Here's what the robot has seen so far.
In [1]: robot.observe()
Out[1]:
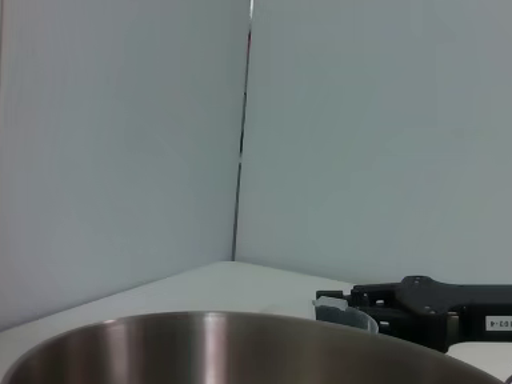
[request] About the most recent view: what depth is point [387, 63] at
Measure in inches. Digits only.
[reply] 37.0
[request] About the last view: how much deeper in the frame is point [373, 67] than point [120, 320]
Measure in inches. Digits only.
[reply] 21.4
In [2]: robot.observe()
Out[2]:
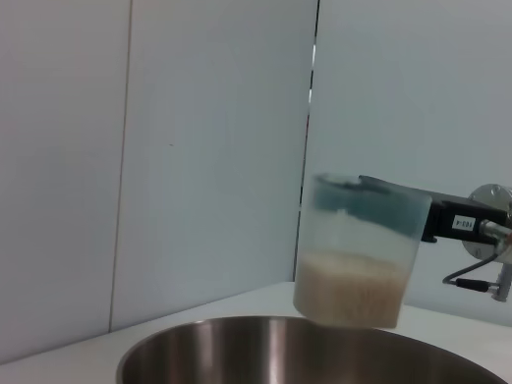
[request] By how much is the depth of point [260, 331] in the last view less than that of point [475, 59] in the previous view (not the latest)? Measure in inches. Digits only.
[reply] 18.8
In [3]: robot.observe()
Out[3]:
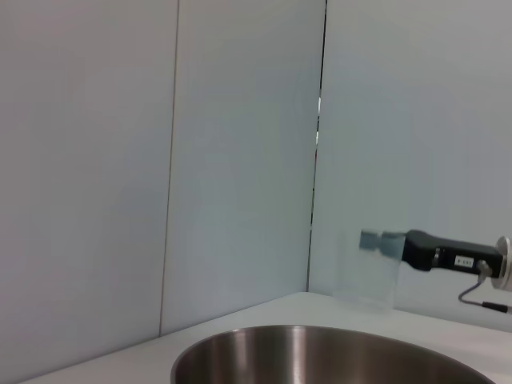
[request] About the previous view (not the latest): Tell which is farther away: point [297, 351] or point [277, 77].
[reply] point [277, 77]
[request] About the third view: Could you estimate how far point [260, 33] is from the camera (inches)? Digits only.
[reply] 32.8
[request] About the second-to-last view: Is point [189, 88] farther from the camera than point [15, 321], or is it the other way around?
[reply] point [189, 88]
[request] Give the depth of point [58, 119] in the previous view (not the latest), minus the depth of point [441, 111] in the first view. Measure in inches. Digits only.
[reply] -13.3
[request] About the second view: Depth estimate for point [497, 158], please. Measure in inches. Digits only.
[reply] 34.0
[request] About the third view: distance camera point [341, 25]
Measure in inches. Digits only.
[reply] 40.1
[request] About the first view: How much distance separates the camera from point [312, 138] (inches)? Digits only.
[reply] 38.7
